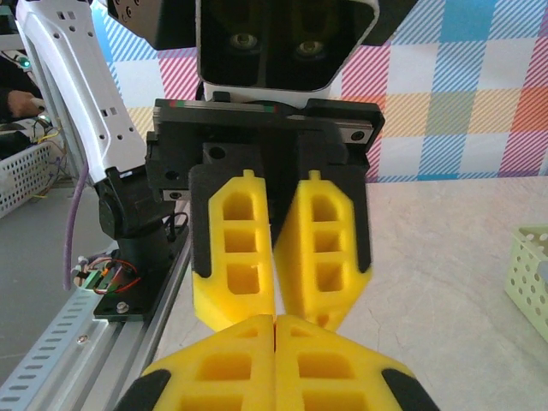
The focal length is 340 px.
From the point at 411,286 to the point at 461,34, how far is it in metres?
0.48

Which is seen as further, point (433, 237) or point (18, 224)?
point (18, 224)

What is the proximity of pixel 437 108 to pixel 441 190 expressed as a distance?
0.554ft

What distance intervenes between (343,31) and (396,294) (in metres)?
0.36

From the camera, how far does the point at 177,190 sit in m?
0.16

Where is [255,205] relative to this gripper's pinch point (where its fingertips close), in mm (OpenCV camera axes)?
(-6, -35, 21)

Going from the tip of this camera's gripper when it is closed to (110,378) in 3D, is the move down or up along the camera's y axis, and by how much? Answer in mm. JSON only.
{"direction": "down", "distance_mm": 127}

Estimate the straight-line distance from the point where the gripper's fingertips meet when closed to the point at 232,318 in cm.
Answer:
1.6

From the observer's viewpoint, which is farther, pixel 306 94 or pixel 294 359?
pixel 306 94

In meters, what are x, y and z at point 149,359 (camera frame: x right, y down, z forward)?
(-0.121, 0.153, 0.336)

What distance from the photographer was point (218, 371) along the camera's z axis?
72mm

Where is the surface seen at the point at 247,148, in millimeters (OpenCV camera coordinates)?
(-8, -22, 125)

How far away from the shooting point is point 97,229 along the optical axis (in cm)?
57.7

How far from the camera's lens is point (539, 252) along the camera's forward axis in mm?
318

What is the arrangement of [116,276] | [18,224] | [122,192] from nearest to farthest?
[122,192]
[116,276]
[18,224]

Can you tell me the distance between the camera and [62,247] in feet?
1.74

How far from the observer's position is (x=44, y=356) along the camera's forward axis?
0.34 metres

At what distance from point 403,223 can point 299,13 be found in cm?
49.9

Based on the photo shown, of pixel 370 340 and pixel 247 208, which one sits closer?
pixel 247 208

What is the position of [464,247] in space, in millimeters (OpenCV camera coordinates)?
(272, 58, 467)

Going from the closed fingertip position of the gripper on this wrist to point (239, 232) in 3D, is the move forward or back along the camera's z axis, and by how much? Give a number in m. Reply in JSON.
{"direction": "forward", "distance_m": 0.017}

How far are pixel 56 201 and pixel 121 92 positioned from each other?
260 millimetres

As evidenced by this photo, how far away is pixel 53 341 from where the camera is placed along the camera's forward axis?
1.189 ft

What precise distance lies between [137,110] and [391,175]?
1.804 ft

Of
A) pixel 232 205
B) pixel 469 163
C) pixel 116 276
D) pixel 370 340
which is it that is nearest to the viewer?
pixel 232 205

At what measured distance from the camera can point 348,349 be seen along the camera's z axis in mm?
70

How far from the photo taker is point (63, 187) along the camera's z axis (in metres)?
0.75
